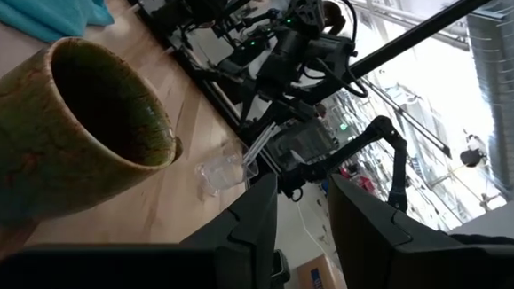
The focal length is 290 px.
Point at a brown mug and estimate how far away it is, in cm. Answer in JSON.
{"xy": [75, 127], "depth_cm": 14.6}
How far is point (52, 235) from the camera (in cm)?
22.5
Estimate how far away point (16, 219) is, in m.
0.178
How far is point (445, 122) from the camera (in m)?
4.275
